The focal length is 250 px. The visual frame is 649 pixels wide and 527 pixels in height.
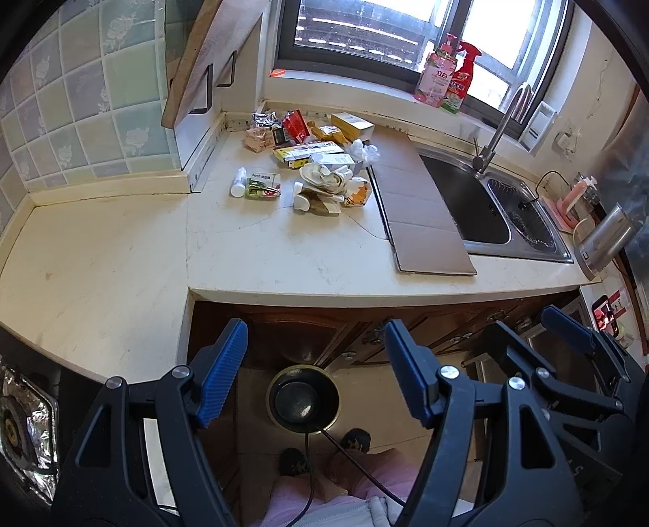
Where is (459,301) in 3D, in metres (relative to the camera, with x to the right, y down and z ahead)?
(0.242, 0.081, 0.380)

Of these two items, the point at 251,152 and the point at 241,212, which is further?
the point at 251,152

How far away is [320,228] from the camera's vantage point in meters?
0.388

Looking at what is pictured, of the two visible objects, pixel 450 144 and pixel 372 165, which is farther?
pixel 450 144

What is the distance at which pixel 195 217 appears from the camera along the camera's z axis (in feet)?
1.182

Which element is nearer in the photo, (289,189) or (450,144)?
(289,189)

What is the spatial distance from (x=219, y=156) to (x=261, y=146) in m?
0.093

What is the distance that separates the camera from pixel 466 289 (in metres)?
0.370

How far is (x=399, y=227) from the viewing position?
16.20 inches

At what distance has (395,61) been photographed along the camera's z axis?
2.125ft

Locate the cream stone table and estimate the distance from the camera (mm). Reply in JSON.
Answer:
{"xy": [284, 251], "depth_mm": 350}

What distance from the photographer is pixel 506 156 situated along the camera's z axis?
762 mm

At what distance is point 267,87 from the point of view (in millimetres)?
569

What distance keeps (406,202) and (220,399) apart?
46.1 cm

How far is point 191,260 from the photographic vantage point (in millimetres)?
314

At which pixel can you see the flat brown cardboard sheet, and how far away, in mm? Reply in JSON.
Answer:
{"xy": [418, 211], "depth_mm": 452}

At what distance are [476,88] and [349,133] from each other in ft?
2.190

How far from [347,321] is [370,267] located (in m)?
0.107

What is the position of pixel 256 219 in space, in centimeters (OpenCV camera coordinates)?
(-9.8, -5.5, 37.7)
